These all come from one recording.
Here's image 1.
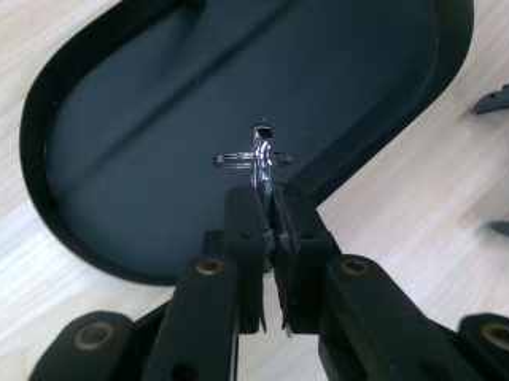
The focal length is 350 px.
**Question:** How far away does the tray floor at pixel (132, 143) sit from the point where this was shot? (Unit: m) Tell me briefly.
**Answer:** Roughly 0.204 metres.

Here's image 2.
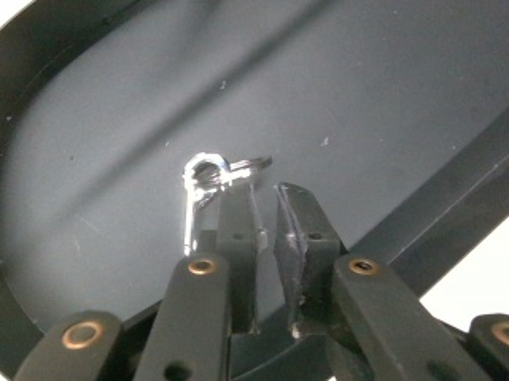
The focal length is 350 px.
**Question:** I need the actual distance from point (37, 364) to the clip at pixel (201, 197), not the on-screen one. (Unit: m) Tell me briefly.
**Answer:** It's about 0.092 metres.

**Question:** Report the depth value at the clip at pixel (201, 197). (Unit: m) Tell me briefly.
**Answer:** Estimated at 0.136 metres.

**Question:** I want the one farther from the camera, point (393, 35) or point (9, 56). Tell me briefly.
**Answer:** Point (393, 35), I'd say.

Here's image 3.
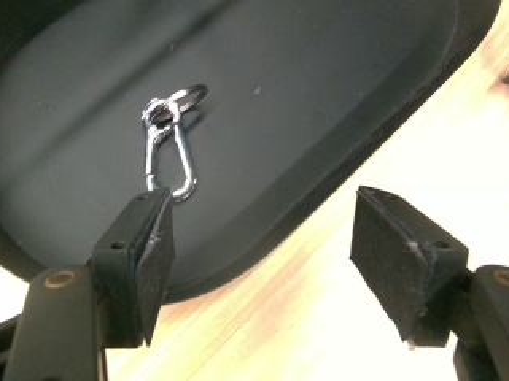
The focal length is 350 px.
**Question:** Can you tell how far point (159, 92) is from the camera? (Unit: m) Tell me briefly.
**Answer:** Looks like 0.167 metres.

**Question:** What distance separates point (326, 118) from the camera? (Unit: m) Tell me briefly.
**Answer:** It's about 0.187 metres away.

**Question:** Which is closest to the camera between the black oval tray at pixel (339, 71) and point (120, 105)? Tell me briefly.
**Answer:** Point (120, 105), I think.

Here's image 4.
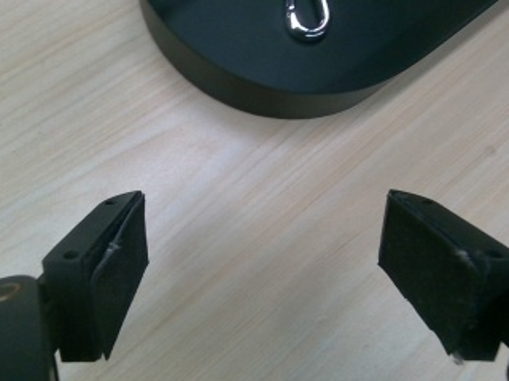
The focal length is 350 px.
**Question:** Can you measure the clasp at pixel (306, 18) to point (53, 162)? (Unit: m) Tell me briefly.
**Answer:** It's about 0.144 metres.

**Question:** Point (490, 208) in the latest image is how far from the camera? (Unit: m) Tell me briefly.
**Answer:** Somewhere near 0.186 metres.

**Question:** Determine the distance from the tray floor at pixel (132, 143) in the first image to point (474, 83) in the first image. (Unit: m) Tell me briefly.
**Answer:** 0.247 metres

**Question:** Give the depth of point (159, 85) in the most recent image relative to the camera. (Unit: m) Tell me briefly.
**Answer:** It's 0.163 metres away.

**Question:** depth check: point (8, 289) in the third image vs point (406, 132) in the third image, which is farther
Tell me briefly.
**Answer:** I think point (406, 132) in the third image.

